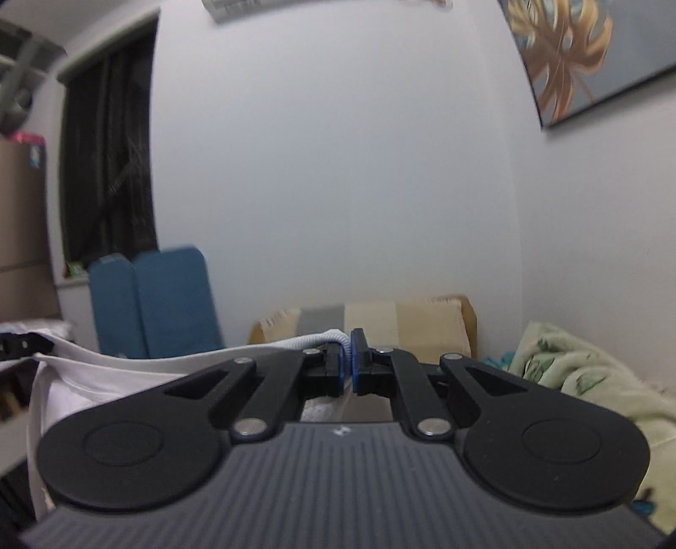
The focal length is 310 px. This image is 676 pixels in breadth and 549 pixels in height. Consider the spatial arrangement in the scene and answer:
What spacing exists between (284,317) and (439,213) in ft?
2.330

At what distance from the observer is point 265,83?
3.836 ft

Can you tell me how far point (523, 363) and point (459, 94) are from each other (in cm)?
105.9

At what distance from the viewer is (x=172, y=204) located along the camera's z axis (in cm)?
126.2

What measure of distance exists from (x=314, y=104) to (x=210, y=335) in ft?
3.543

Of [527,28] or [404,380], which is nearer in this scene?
[404,380]

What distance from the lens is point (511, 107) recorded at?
1013 mm

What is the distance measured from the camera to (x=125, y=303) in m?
1.186

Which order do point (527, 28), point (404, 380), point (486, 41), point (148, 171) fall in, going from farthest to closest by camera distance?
point (148, 171) → point (486, 41) → point (527, 28) → point (404, 380)

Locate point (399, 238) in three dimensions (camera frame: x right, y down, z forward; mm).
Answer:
(216, -89, 1194)

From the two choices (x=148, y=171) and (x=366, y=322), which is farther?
(x=148, y=171)

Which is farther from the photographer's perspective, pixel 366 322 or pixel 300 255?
pixel 300 255

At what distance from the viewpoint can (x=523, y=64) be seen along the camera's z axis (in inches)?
31.43

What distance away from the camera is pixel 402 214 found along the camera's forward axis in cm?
118.7

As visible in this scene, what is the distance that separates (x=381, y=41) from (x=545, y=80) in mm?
736

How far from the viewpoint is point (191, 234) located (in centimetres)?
127.0

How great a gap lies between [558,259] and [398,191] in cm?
65.3

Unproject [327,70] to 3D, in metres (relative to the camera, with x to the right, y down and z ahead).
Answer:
(-0.066, -0.806, 1.150)

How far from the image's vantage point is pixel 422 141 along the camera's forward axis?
3.794 feet

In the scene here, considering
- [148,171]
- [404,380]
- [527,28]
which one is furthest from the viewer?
[148,171]

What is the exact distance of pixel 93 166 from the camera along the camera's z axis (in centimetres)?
136.5

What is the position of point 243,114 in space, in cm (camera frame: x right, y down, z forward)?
(-42.7, -63.0, 119.0)

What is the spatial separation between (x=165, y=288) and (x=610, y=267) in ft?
5.341
